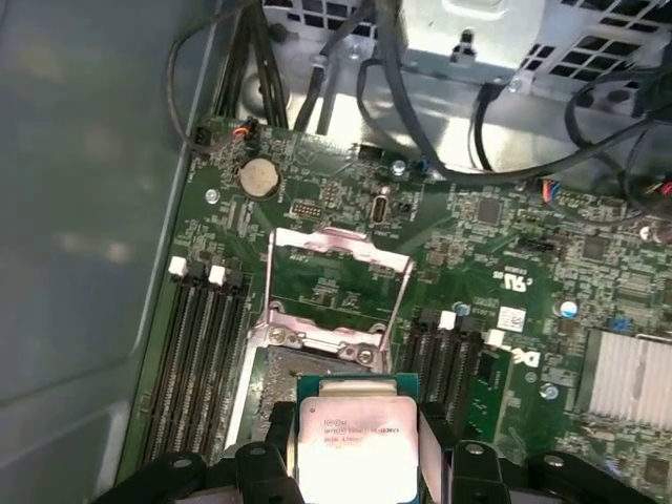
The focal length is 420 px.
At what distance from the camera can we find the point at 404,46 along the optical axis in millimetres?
146

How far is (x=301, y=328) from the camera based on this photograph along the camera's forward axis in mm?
209

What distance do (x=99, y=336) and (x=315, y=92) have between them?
0.557 ft

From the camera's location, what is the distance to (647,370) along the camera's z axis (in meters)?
0.20

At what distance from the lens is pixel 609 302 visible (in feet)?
0.71

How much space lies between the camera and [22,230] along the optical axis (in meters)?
0.12

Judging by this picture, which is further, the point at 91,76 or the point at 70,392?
the point at 70,392

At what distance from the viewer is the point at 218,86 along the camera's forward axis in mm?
239

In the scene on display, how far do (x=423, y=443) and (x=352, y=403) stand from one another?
0.092ft

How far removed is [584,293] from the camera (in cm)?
21.7

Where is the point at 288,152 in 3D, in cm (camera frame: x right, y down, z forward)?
(-2.4, -5.6, 22.5)

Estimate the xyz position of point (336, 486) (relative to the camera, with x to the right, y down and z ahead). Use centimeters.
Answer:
(0.1, 8.2, 14.8)

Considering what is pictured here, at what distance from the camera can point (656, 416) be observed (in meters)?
0.20

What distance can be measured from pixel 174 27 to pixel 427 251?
0.525 feet

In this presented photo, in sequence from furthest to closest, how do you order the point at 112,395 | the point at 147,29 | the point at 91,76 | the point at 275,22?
the point at 275,22 → the point at 112,395 → the point at 147,29 → the point at 91,76

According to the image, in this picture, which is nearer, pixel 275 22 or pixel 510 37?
pixel 510 37

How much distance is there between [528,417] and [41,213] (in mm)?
231
